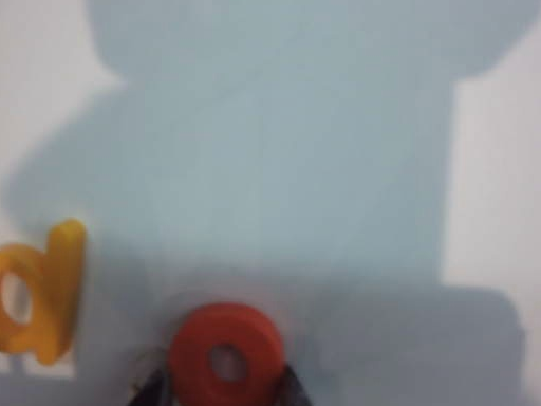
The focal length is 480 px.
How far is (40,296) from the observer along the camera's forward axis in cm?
10.3

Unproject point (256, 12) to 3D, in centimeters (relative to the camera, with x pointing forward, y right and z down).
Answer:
(8.8, -0.3, -3.5)

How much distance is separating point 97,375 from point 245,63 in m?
0.076

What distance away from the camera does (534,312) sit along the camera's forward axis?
0.094m

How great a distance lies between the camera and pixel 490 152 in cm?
8.9

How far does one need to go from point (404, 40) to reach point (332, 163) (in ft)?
0.084

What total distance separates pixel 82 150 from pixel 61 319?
37mm

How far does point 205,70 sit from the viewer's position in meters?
0.091

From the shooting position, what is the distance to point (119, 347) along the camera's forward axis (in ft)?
0.352

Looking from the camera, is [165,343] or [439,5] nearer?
[439,5]

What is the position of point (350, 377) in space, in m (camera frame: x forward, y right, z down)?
(0.102, 0.017, 0.037)

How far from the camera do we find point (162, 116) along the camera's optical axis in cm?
9.4

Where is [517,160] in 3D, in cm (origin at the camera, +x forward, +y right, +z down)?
(8.8, 4.5, -0.8)

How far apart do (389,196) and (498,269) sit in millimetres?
25

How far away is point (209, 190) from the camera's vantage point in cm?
9.7

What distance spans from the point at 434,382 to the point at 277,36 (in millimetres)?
76

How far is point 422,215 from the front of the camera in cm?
9.3

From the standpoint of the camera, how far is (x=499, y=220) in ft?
0.299

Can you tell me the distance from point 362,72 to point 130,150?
0.157 ft
